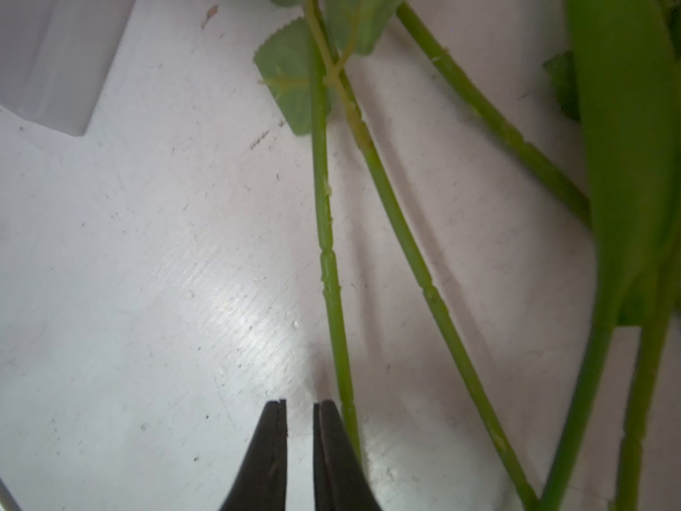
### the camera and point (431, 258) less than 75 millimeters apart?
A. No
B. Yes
A

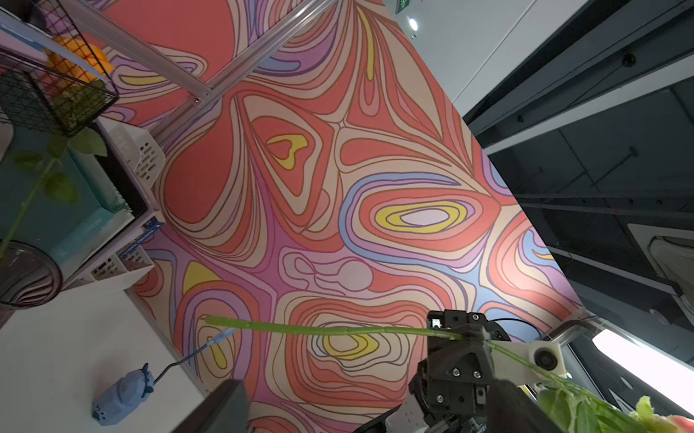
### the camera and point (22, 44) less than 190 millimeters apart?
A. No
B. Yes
A

